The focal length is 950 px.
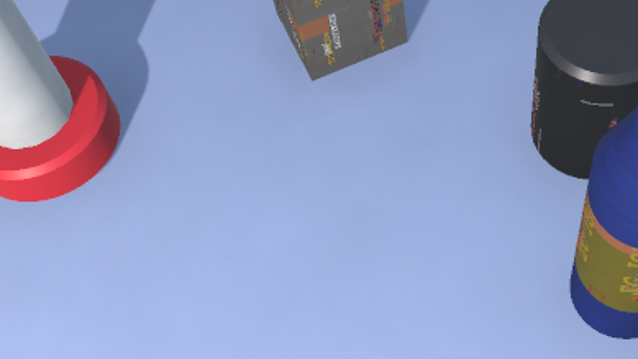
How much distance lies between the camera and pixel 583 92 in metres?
0.493

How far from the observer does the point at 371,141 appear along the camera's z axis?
2.001ft

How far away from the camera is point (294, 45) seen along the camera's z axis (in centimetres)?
65.0

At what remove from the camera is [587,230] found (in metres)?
0.455
